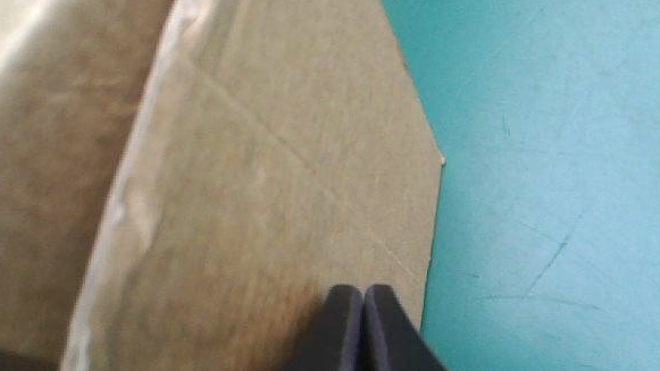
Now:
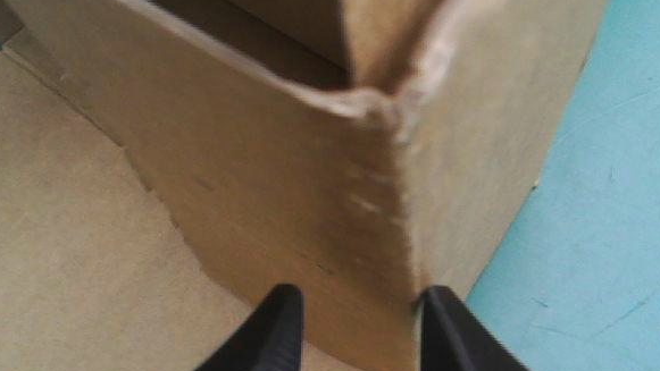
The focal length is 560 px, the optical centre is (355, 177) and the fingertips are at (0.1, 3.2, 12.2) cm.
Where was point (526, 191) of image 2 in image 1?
[436, 172]
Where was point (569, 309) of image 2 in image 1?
[498, 272]
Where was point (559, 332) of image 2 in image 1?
[495, 298]
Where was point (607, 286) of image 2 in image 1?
[527, 238]
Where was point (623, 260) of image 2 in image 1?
[535, 208]
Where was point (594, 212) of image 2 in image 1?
[498, 169]
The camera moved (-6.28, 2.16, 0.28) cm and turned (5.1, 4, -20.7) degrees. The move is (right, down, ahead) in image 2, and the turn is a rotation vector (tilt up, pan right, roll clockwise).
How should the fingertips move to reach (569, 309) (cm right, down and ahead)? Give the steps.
Match in image 1: (498, 272)
Lens distortion: small
With the camera's turn undone = (498, 272) rotated by (-5.1, -4, 20.7) degrees = (409, 360)
Disparity in x = 409 - 569 = -160 px
Pixels from centre = 409 - 355 = 54 px
Depth = (focal length * move right - pixels from centre * move ahead) / disparity = (560 * (-6.28) - 54 * 0.28) / (-160) = (-3516.8 - 15.12) / (-160) = -3531.92 / (-160) = 22.1 cm
Right of the camera = (x - centre x) * depth / focal length = (569 - 355) * 22.1 / 560 = 8.4 cm
Down from the camera = (y - centre y) * depth / focal length = (309 - 177) * 22.1 / 560 = 5.2 cm
From the fingertips = (right, down, depth) - fingertips = (8.4, 5.2, 22.1) - (0.1, 3.2, 12.2) = (8.3, 2.0, 9.9) cm
If I closed now, would that point be between the fingertips? no
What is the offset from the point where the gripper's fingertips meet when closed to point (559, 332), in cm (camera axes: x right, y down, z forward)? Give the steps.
Match in image 1: (495, 298)
Lens distortion: small
With the camera's turn undone = (495, 298) rotated by (-5.1, -4, 20.7) degrees = (397, 384)
Disparity in x = 397 - 559 = -162 px
Pixels from centre = 397 - 355 = 42 px
Depth = (focal length * move right - pixels from centre * move ahead) / disparity = (560 * (-6.28) - 42 * 0.28) / (-162) = (-3516.8 - 11.76) / (-162) = -3528.56 / (-162) = 21.8 cm
Right of the camera = (x - centre x) * depth / focal length = (559 - 355) * 21.8 / 560 = 7.9 cm
Down from the camera = (y - centre y) * depth / focal length = (332 - 177) * 21.8 / 560 = 6.0 cm
From the fingertips = (right, down, depth) - fingertips = (7.9, 6.0, 21.8) - (0.1, 3.2, 12.2) = (7.8, 2.8, 9.6) cm
If I closed now, would that point be between the fingertips? no
